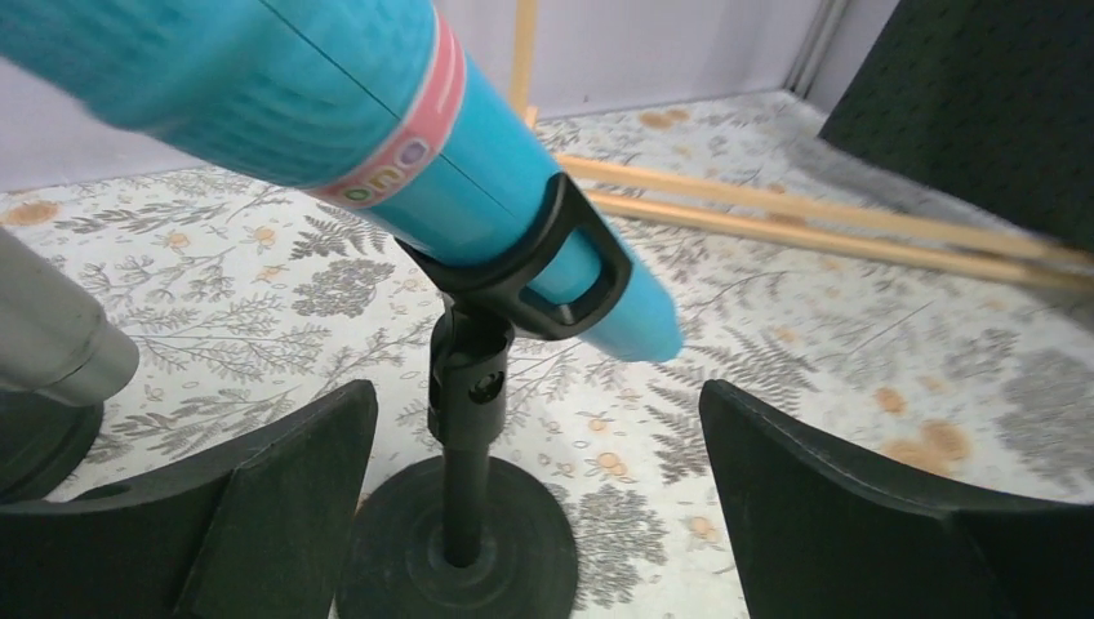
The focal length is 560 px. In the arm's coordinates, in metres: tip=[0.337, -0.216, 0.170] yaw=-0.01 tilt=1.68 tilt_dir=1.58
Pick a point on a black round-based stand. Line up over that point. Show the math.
Black round-based stand: at (47, 428)
Where the gripper would land: (541, 385)
Error right in the image ≈ -0.228 m
Error up in the image ≈ 0.062 m (measured in the arm's xy plane; from this camera angle, the point appears below the landing spot)
Image right, in the arm's axes = (cos(yaw), sin(yaw)) = (cos(-0.01), sin(-0.01)) = (1.000, -0.010)
Image up, in the arm's axes = (-sin(yaw), cos(yaw)) = (0.010, 1.000)
Move = error right × image right + error up × image up = -0.228 × (1.000, -0.010) + 0.062 × (0.010, 1.000) = (-0.227, 0.064) m
Target = tip + move = (0.337, -0.216) + (-0.227, 0.064) = (0.110, -0.152) m
Length of the move = √((-0.227)² + 0.064²) = 0.236 m
Lined up before the move (within 0.02 m)? 0.236 ≥ 0.02, so no
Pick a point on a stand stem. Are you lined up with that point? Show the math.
Stand stem: at (465, 463)
Where the gripper would land: (541, 385)
Error right in the image ≈ -0.019 m
Error up in the image ≈ 0.004 m
Image right, in the arm's axes = (cos(yaw), sin(yaw)) = (cos(-0.01), sin(-0.01)) = (1.000, -0.010)
Image up, in the arm's axes = (-sin(yaw), cos(yaw)) = (0.010, 1.000)
Move = error right × image right + error up × image up = -0.019 × (1.000, -0.010) + 0.004 × (0.010, 1.000) = (-0.019, 0.004) m
Target = tip + move = (0.337, -0.216) + (-0.019, 0.004) = (0.318, -0.212) m
Length of the move = √((-0.019)² + 0.004²) = 0.019 m
Lined up (within 0.02 m)? 0.019 < 0.02, so yes
